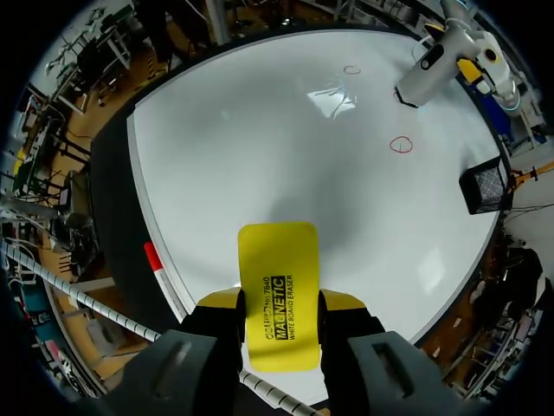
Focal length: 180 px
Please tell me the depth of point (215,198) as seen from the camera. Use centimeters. 19.4 cm or so.
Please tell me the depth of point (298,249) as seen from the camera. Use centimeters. 10.2 cm or so.
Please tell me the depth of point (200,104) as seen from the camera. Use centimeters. 21.2 cm or so.
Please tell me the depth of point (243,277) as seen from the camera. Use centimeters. 10.0 cm or so.
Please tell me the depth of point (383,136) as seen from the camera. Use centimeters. 20.8 cm or so.
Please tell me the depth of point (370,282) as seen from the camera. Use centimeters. 18.3 cm or so.
